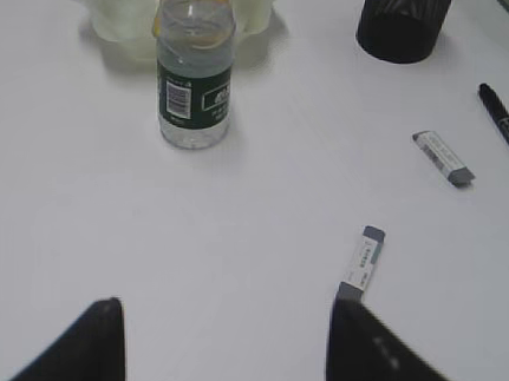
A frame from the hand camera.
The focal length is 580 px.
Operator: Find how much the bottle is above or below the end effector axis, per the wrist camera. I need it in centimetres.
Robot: up by 4.0cm
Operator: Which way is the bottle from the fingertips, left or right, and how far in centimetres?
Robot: left by 1.7cm
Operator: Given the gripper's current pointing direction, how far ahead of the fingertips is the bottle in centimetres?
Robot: approximately 31.9cm
